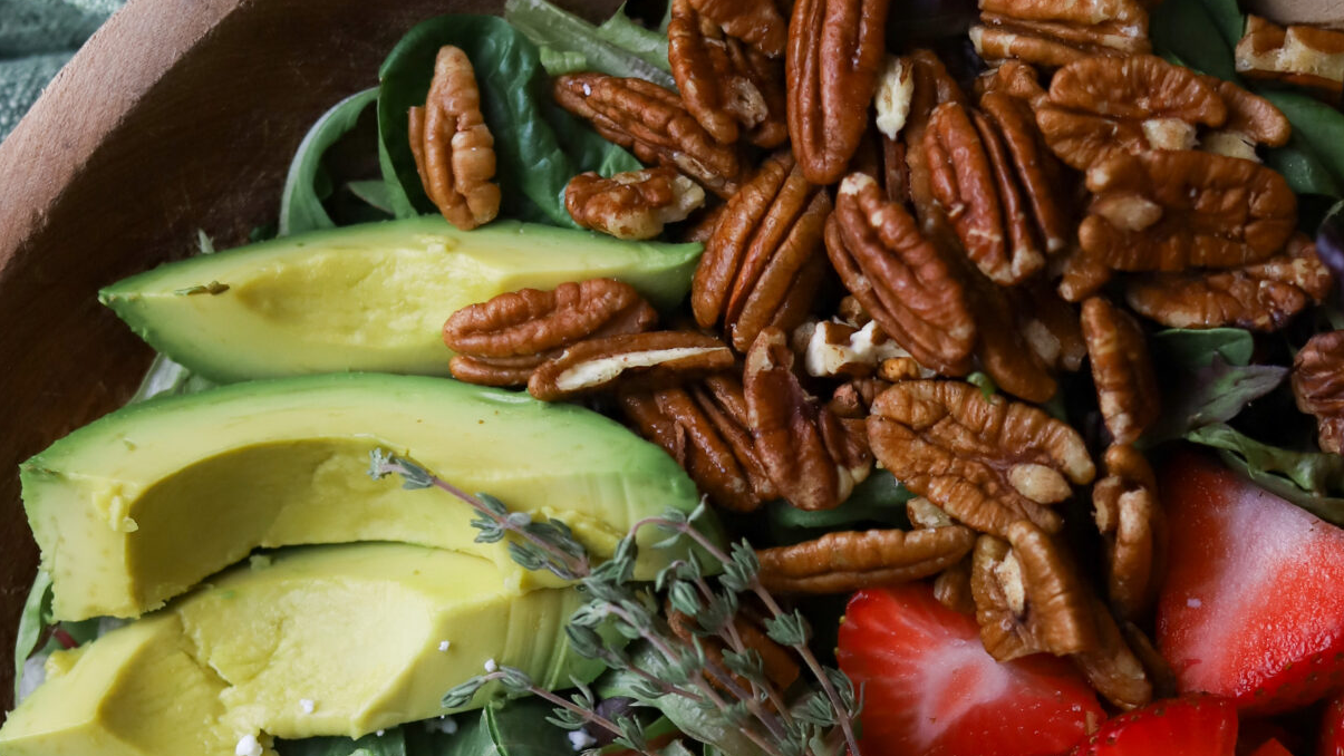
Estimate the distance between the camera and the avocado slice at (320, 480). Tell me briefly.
About 36.8 centimetres from the camera.
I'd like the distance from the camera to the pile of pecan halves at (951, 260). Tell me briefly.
36.1 centimetres from the camera.
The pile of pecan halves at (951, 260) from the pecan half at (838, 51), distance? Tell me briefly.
Roughly 3.2 centimetres.
